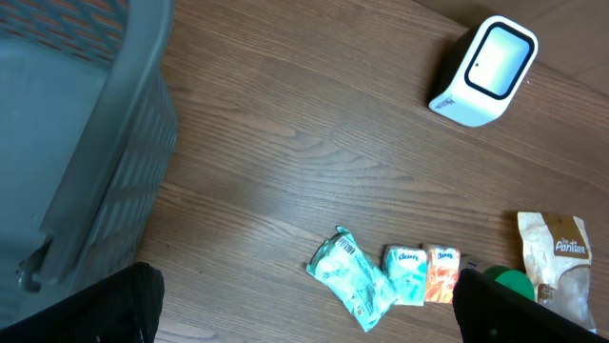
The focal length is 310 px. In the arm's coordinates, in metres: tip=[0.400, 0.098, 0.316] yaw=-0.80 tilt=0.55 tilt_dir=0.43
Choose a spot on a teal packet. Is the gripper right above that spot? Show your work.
Teal packet: at (341, 266)
Spot straight below the gripper: (254, 211)
Offset right in the picture ~ 0.113 m
Offset up in the picture ~ -0.070 m
Picture right, in the arm's axes = (cos(yaw), sin(yaw)) = (cos(-0.80), sin(-0.80)) = (0.697, -0.717)
Picture up, in the arm's axes = (-sin(yaw), cos(yaw)) = (0.717, 0.697)
Move = offset right * picture right + offset up * picture up = 0.113 * (0.697, -0.717) + (-0.070) * (0.717, 0.697) = (0.029, -0.130) m
Goal = tip + move = (0.400, 0.098) + (0.029, -0.130) = (0.429, -0.032) m
Distance to move = sqrt(0.029**2 + (-0.130)**2) = 0.133 m
Lined up (within 0.02 m)? 0.133 >= 0.02, so no
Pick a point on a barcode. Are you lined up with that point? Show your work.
Barcode: at (343, 243)
Spot straight below the gripper: (254, 211)
Offset right in the picture ~ 0.117 m
Offset up in the picture ~ -0.040 m
Picture right, in the arm's axes = (cos(yaw), sin(yaw)) = (cos(-0.80), sin(-0.80)) = (0.697, -0.717)
Picture up, in the arm's axes = (-sin(yaw), cos(yaw)) = (0.717, 0.697)
Move = offset right * picture right + offset up * picture up = 0.117 * (0.697, -0.717) + (-0.040) * (0.717, 0.697) = (0.053, -0.112) m
Goal = tip + move = (0.400, 0.098) + (0.053, -0.112) = (0.453, -0.014) m
Distance to move = sqrt(0.053**2 + (-0.112)**2) = 0.124 m
Lined up (within 0.02 m)? 0.124 >= 0.02, so no
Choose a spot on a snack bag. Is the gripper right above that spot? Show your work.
Snack bag: at (442, 256)
Spot straight below the gripper: (254, 211)
Offset right in the picture ~ 0.260 m
Offset up in the picture ~ -0.060 m
Picture right, in the arm's axes = (cos(yaw), sin(yaw)) = (cos(-0.80), sin(-0.80)) = (0.697, -0.717)
Picture up, in the arm's axes = (-sin(yaw), cos(yaw)) = (0.717, 0.697)
Move = offset right * picture right + offset up * picture up = 0.260 * (0.697, -0.717) + (-0.060) * (0.717, 0.697) = (0.138, -0.228) m
Goal = tip + move = (0.400, 0.098) + (0.138, -0.228) = (0.538, -0.130) m
Distance to move = sqrt(0.138**2 + (-0.228)**2) = 0.267 m
Lined up (within 0.02 m)? 0.267 >= 0.02, so no
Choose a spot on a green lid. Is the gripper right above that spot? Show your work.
Green lid: at (508, 276)
Spot straight below the gripper: (254, 211)
Offset right in the picture ~ 0.312 m
Offset up in the picture ~ -0.075 m
Picture right, in the arm's axes = (cos(yaw), sin(yaw)) = (cos(-0.80), sin(-0.80)) = (0.697, -0.717)
Picture up, in the arm's axes = (-sin(yaw), cos(yaw)) = (0.717, 0.697)
Move = offset right * picture right + offset up * picture up = 0.312 * (0.697, -0.717) + (-0.075) * (0.717, 0.697) = (0.164, -0.276) m
Goal = tip + move = (0.400, 0.098) + (0.164, -0.276) = (0.564, -0.178) m
Distance to move = sqrt(0.164**2 + (-0.276)**2) = 0.321 m
Lined up (within 0.02 m)? 0.321 >= 0.02, so no
